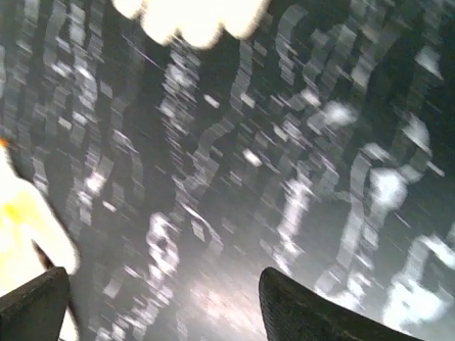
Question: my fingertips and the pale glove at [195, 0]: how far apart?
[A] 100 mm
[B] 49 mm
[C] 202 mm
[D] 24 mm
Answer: C

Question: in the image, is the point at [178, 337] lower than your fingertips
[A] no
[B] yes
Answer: B

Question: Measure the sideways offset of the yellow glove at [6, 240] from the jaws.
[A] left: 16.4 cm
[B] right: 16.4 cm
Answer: A

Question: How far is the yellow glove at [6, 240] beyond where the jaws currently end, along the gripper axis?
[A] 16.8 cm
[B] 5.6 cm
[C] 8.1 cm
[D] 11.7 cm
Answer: A

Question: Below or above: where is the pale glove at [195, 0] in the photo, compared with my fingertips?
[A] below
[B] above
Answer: B

